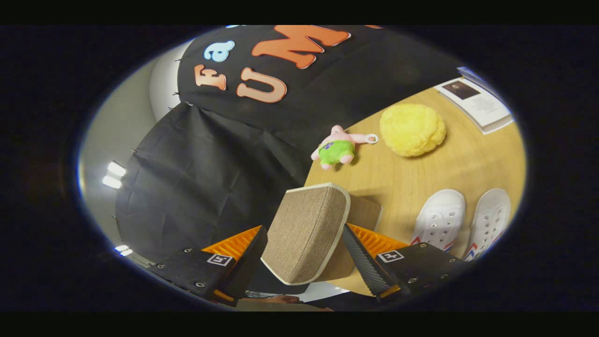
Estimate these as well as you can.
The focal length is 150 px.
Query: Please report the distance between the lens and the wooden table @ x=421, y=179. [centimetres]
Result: approximately 25.2 cm
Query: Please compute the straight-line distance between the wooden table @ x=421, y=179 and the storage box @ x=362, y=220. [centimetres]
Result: approximately 16.0 cm
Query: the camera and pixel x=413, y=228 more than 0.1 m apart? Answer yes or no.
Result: yes
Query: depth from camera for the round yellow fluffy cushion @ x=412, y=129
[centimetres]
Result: approximately 24.3 cm
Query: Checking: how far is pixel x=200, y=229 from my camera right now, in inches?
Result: approximately 25.6 in
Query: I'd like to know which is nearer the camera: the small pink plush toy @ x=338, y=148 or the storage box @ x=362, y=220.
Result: the storage box
